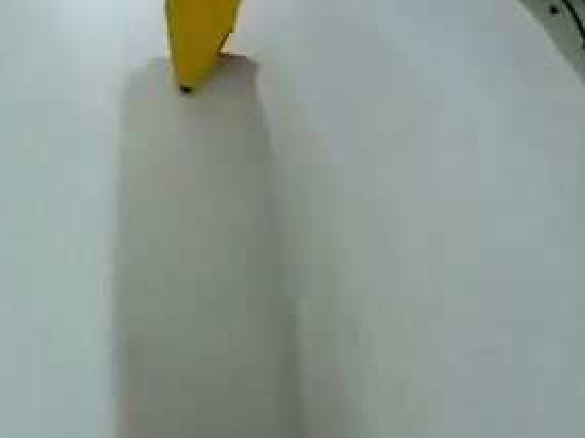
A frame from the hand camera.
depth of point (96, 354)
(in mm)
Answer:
Approx. 142mm
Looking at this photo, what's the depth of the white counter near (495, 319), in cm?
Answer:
Approx. 17.1cm
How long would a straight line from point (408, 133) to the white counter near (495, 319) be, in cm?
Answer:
Approx. 9.9cm
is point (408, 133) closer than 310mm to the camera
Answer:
Yes
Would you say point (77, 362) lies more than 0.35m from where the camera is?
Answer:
No
